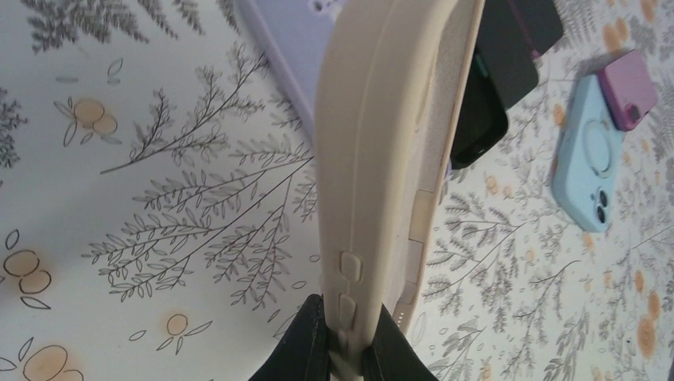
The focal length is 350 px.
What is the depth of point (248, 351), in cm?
15.7
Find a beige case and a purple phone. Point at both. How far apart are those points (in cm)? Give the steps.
Beige case: pixel (392, 78), depth ≈ 4.9 cm
Purple phone: pixel (628, 87), depth ≈ 36.3 cm
Difference across the image ≈ 31.5 cm
Depth difference = 36.3 - 4.9 = 31.4 cm
Straight-line distance = √(difference across the image² + depth difference²) = √(31.5² + 31.4²) = 44.5 cm
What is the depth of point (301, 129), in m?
0.184
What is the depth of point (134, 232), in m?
0.140
